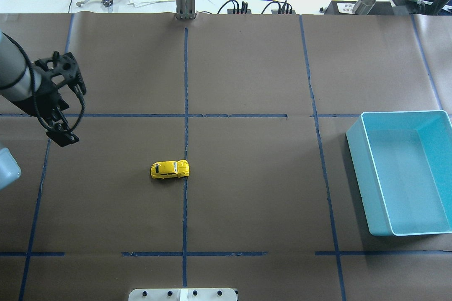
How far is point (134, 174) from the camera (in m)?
0.828
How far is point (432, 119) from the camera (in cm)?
83.8
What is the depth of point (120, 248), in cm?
76.0
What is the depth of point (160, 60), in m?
0.973
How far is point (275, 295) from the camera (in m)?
0.726
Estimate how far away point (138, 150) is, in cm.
85.7
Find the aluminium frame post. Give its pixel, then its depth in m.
(185, 9), 0.990 m
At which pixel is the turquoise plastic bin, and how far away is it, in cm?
(406, 163), 83.9 cm
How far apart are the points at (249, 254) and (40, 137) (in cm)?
67.9
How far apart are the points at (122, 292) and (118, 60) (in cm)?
70.0
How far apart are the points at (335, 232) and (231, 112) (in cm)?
44.1
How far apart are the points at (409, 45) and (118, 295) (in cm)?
119.3
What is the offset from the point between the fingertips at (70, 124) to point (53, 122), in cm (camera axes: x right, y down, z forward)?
1.4, 0.7, -10.9
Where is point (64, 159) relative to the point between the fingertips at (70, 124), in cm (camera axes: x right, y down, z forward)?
-8.8, 8.6, 17.1
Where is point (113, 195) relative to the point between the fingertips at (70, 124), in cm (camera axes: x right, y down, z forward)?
6.4, 18.5, 13.5
